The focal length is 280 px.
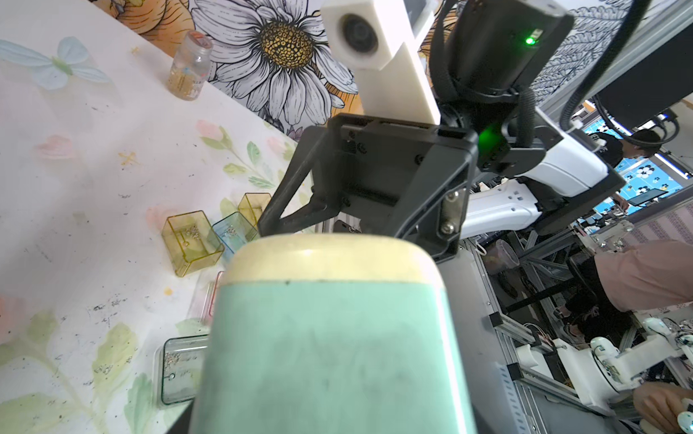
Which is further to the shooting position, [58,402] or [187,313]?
[187,313]

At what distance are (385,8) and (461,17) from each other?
4.36 inches

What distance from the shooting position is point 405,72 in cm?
15.0

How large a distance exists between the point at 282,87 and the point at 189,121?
0.723 ft

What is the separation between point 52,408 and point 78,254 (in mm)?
122

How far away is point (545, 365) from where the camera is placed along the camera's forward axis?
0.810 metres

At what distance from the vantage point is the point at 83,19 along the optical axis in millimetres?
416

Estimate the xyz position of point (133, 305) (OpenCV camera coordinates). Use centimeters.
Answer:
(-21.2, 8.2, 27.4)

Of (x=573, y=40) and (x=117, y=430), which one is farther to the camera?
(x=573, y=40)

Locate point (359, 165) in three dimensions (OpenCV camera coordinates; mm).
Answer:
(8, -34, 196)

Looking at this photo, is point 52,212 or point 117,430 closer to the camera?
point 117,430

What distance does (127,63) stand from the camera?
0.426 m

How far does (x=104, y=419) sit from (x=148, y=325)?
7.2cm

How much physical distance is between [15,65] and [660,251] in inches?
115.92

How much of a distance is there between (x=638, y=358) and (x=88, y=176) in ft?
3.767

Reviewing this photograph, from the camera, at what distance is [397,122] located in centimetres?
17.9

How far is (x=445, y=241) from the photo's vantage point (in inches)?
6.45

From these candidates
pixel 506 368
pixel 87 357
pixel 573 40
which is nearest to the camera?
pixel 87 357

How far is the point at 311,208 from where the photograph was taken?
7.97 inches

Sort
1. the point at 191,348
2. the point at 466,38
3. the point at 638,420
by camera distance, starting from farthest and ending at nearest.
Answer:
the point at 638,420 → the point at 191,348 → the point at 466,38

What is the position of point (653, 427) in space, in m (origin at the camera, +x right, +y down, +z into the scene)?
(0.710, 0.456, 0.716)

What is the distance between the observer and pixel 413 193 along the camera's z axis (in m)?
0.140

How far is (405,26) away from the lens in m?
0.129
